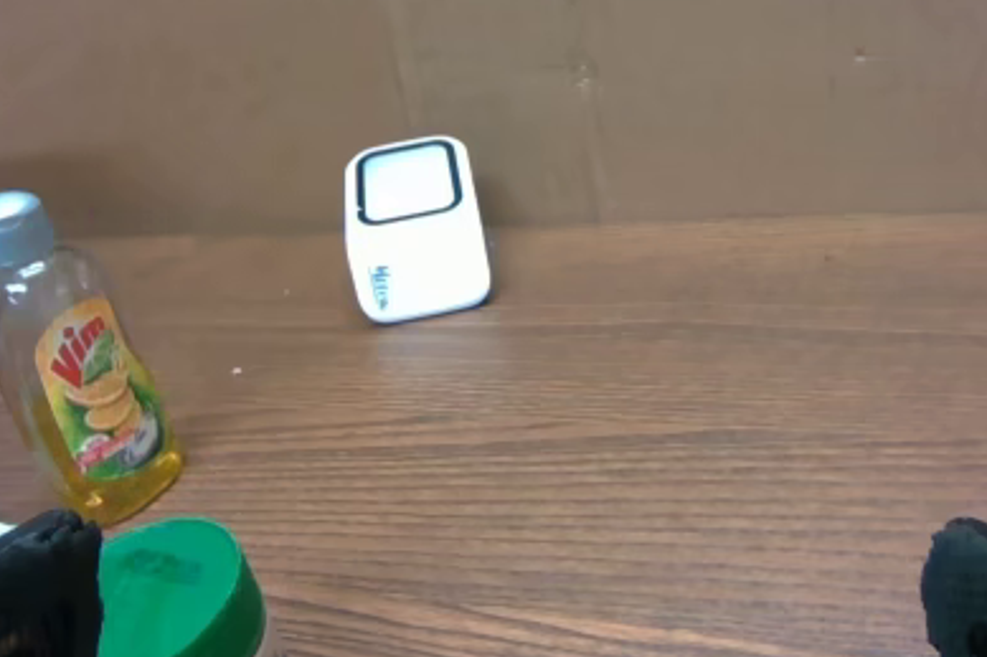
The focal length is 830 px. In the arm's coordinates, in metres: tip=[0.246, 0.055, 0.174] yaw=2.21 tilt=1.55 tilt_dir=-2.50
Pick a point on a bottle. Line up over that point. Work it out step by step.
Bottle: at (74, 381)
Spot straight below the gripper: below the image
Error right in the image ≈ -0.235 m
Error up in the image ≈ 0.244 m
Image right, in the arm's axes = (cos(yaw), sin(yaw)) = (cos(2.21), sin(2.21)) = (-0.597, 0.803)
Image up, in the arm's axes = (-sin(yaw), cos(yaw)) = (-0.803, -0.597)
Move = error right × image right + error up × image up = -0.235 × (-0.597, 0.803) + 0.244 × (-0.803, -0.597) = (-0.056, -0.334) m
Target = tip + move = (0.246, 0.055) + (-0.056, -0.334) = (0.190, -0.279) m
Distance to move = √((-0.056)² + (-0.334)²) = 0.339 m
Lined up before the move (within 0.02 m)? 0.339 ≥ 0.02, so no
